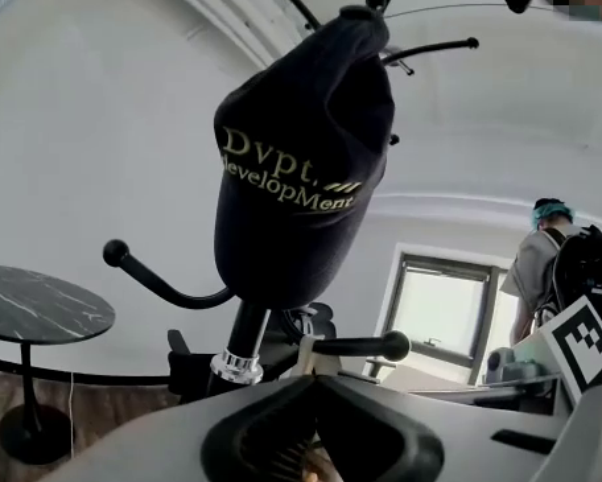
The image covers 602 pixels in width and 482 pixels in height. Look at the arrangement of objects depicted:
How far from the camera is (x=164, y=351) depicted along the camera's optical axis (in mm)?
1181

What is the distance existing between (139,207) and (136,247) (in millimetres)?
247

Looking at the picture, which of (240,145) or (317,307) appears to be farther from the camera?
(317,307)

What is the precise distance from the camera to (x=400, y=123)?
2130mm

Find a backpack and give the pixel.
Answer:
(569, 279)

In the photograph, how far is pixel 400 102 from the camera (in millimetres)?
1946

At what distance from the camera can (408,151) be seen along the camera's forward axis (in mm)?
1979

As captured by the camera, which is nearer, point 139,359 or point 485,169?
point 139,359

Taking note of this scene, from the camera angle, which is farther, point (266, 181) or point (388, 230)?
point (388, 230)

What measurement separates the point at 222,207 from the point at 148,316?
1.478 meters

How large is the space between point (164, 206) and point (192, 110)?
755 mm

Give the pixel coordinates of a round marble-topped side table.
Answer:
(24, 301)

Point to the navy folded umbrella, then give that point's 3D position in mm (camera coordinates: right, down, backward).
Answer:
(300, 180), at (-1, -32, -107)

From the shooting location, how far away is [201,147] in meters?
1.405

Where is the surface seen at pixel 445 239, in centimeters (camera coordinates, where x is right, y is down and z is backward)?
(129.3, -5.6, -156.0)

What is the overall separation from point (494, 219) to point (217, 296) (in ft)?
5.830

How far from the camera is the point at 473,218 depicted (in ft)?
4.094

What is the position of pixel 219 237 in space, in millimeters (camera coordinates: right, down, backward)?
(-67, -5, -160)

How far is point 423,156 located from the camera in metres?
1.858

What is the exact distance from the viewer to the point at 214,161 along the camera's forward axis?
1.502 meters
